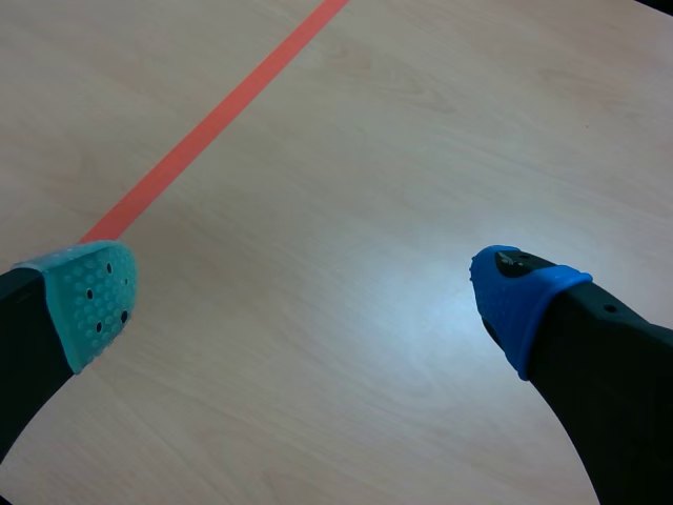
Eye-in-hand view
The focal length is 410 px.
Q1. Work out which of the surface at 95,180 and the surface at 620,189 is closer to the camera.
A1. the surface at 95,180

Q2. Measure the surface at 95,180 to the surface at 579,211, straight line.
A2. 39.8 centimetres

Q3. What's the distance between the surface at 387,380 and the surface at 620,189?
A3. 27.9 centimetres

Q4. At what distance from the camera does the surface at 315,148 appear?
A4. 34.7 centimetres

